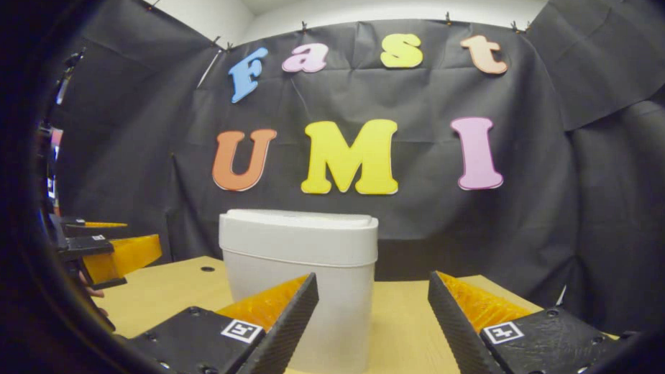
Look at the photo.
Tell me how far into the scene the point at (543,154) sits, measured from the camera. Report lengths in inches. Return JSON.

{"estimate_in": 22.1}

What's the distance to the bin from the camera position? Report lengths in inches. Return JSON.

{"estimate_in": 8.7}

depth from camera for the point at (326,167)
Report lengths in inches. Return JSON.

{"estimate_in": 32.8}

